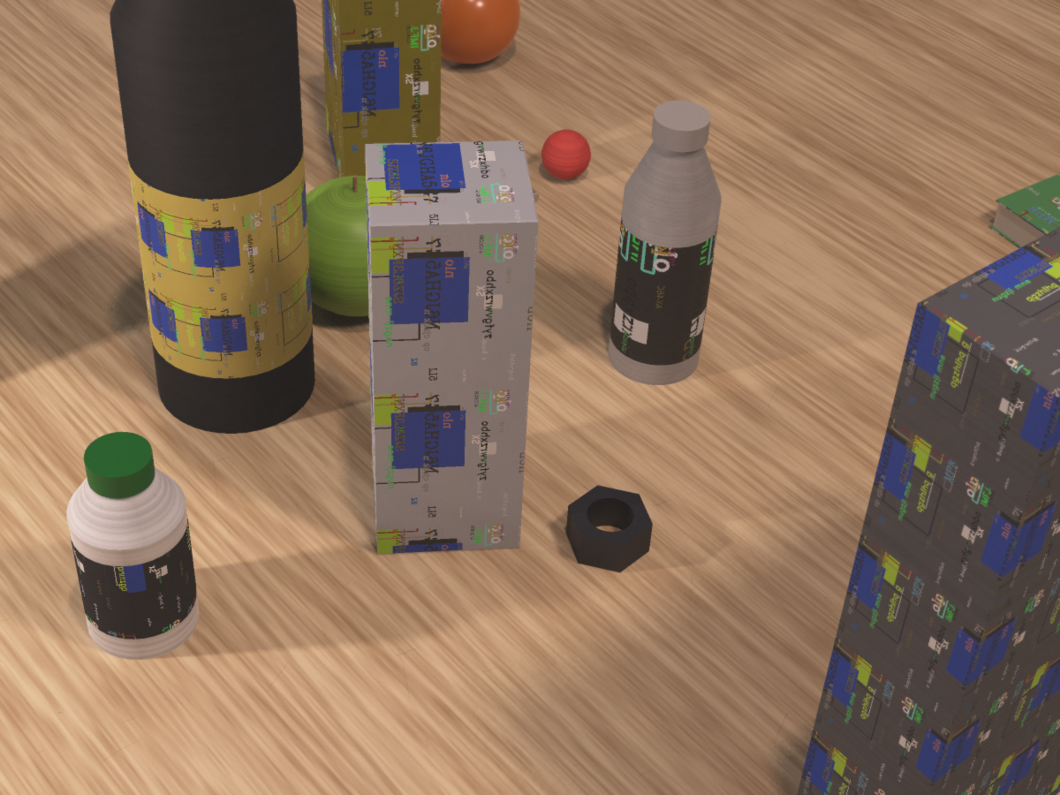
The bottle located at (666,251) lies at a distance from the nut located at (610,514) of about 6 in.
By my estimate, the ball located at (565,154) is 44 in from the camera.
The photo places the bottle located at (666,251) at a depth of 36 in.
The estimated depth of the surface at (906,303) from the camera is 41 in.
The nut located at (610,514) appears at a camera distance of 35 in.
